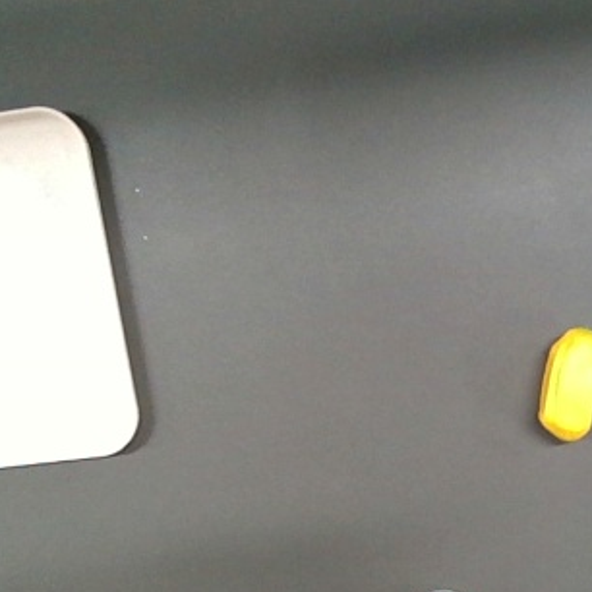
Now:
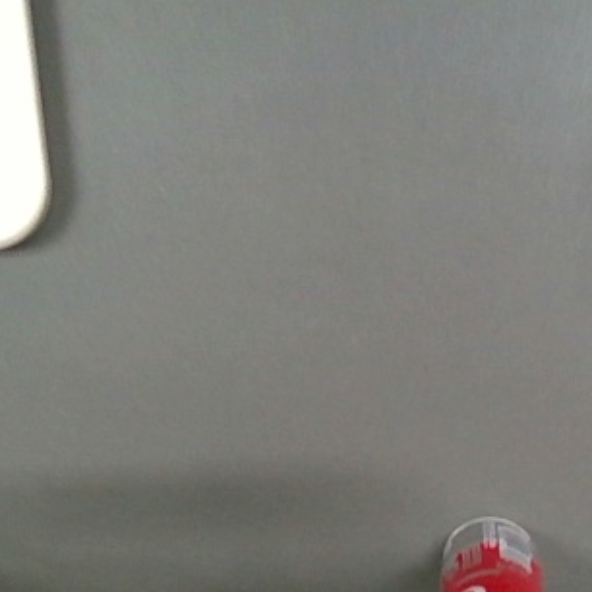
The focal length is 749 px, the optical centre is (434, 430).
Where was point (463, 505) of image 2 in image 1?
[419, 584]
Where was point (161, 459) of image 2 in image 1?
[221, 575]
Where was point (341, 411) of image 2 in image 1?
[333, 532]
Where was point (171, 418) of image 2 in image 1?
[225, 548]
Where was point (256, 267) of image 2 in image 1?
[269, 449]
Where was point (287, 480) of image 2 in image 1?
[303, 580]
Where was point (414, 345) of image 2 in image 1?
[374, 485]
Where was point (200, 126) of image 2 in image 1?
[225, 369]
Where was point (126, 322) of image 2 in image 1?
[191, 491]
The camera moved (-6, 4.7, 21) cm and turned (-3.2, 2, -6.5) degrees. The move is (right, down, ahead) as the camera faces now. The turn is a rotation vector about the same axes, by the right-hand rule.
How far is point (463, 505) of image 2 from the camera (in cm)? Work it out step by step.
In image 1: (419, 584)
Lens distortion: small
Corrected for the turn = (419, 584) rotated by (3.2, -2, 6.5) degrees = (378, 537)
Disparity in x = 378 - 463 = -85 px
Pixels from centre = 378 - 434 = -56 px
Depth = (focal length · move right - pixels from centre · move ahead) / disparity = (749 · (-6) - (-56) · 21) / (-85) = (-4494 - (-1176)) / (-85) = -3318 / (-85) = 39.0 cm
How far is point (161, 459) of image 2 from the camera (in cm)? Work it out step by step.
In image 1: (221, 575)
Lens distortion: small
Corrected for the turn = (221, 575) rotated by (3.2, -2, 6.5) degrees = (182, 507)
Disparity in y = 507 - 459 = 48 px
Pixels from centre = 507 - 430 = 77 px
Depth = (focal length · move down - pixels from centre · move ahead) / disparity = (749 · 4.7 - 77 · 21) / 48 = (3520.3 - 1617) / 48 = 1903.3 / 48 = 39.7 cm
